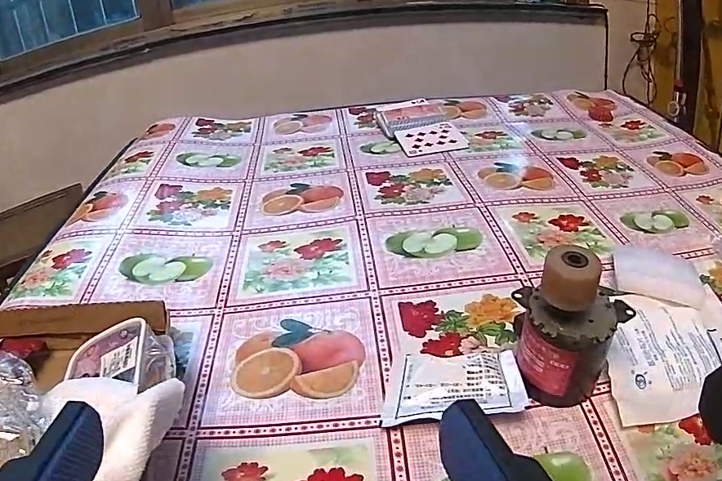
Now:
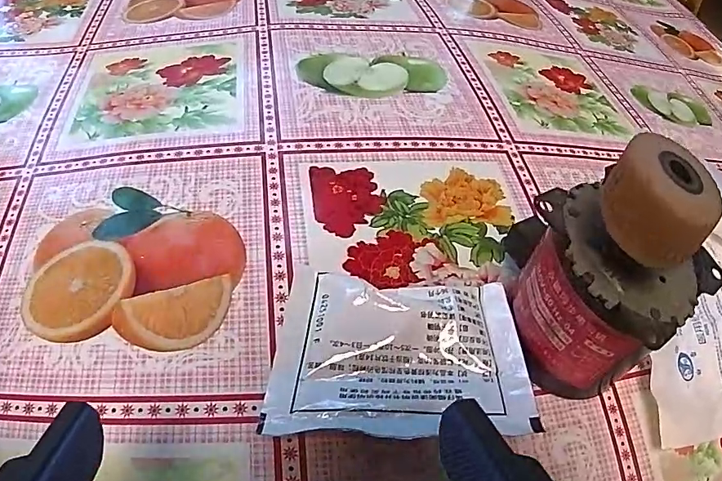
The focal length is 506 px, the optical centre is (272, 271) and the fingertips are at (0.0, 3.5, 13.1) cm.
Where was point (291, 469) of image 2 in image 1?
[397, 448]
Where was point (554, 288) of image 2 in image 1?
[530, 338]
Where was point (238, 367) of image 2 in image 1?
[365, 403]
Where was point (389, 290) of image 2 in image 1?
[446, 358]
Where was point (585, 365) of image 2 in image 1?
[554, 376]
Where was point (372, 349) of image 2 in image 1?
[437, 386]
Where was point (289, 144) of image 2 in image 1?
[385, 290]
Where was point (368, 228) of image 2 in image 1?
[434, 332]
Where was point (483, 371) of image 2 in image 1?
[499, 391]
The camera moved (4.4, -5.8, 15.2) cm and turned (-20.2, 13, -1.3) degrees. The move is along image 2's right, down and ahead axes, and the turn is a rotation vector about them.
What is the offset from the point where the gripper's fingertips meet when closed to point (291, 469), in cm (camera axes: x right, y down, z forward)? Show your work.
Match in image 1: (397, 448)
Lens distortion: too large to triangulate
Depth ≈ 15.6 cm
Right of the camera ≈ 0.6 cm
Down from the camera ≈ 6.5 cm
From the fingertips = (right, down, depth) − fingertips = (0.6, 6.5, 15.6) − (0.0, 3.5, 13.1) = (0.6, 3.0, 2.5) cm
Between the fingers? no
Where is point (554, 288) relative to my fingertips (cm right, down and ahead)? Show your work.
Match in image 1: (530, 338)
Lens distortion: too large to triangulate
Depth ≈ 14.7 cm
Right of the camera ≈ 9.2 cm
Down from the camera ≈ 0.6 cm
From the fingertips = (right, down, depth) − fingertips = (9.2, 0.6, 14.7) − (0.0, 3.5, 13.1) = (9.2, -2.9, 1.6) cm
Between the fingers? no
